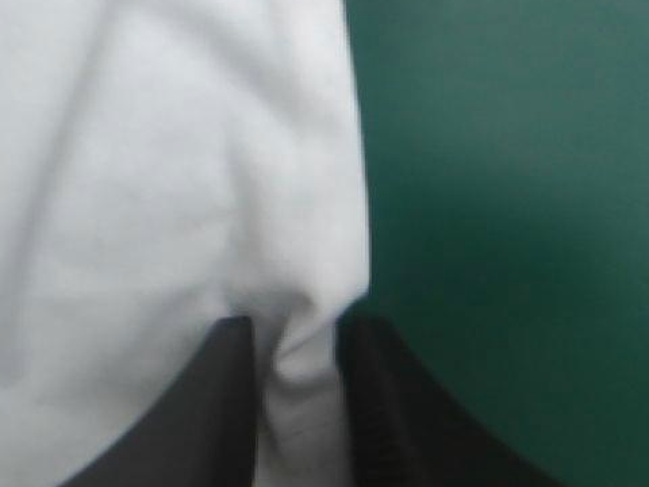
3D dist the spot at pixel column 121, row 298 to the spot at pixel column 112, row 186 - 0.020 meters
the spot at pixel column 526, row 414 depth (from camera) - 0.121 meters
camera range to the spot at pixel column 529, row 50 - 0.096 meters
